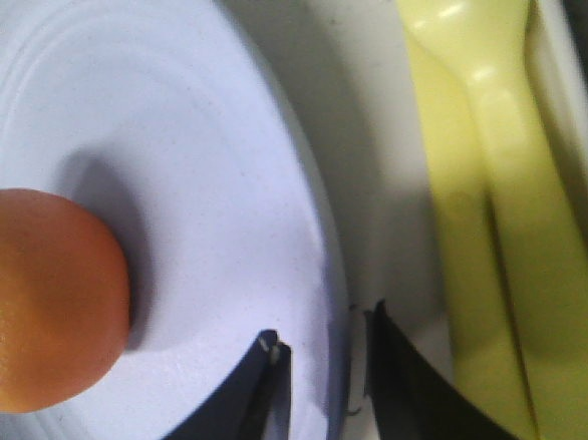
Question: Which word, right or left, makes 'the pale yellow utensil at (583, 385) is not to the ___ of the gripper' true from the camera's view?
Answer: left

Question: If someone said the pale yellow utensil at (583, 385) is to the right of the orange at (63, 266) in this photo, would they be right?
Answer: yes

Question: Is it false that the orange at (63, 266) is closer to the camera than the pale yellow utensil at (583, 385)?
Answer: yes

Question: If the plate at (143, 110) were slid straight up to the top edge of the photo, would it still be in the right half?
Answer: no

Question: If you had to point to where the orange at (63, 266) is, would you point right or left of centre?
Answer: left

